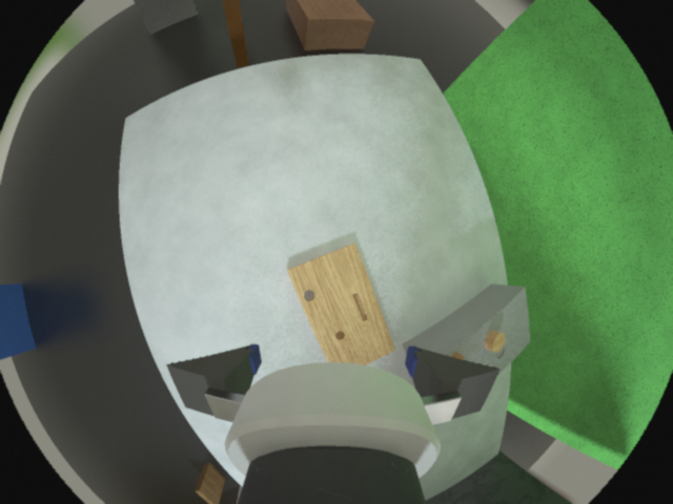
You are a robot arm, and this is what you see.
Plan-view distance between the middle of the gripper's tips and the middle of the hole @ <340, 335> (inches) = 1.9
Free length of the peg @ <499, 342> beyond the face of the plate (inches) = 0.7
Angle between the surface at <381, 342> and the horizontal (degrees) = 0
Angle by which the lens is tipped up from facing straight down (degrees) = 10
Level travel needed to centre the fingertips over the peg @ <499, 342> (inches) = 9.6
